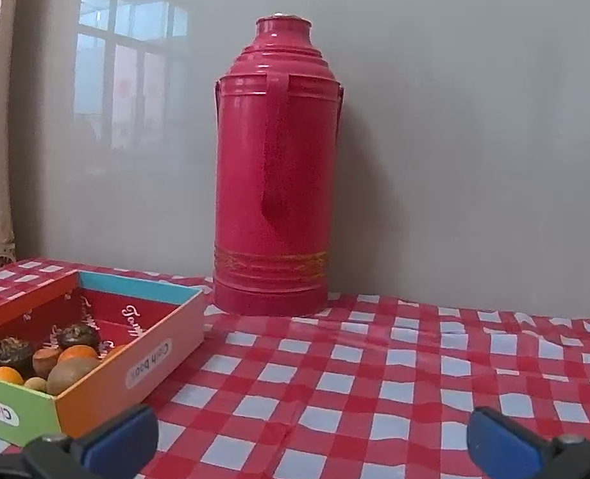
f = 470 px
Q: From where this photo was taken, how far away is point 118,64, in inches?
A: 29.3 inches.
Q: Is point 96,224 or point 208,299 the nearer one?
A: Point 208,299.
Q: For this image, is point 282,278 less than 9.9 inches away from the camera?
A: No.
Q: the depth at point 221,298, in inches?
A: 23.5 inches.
Q: Find the depth of point 318,299. Measure in inches.
A: 23.9 inches.
Q: I'd like to know the distance between point 318,299 and point 118,64. Measure in inches.
A: 20.6 inches.
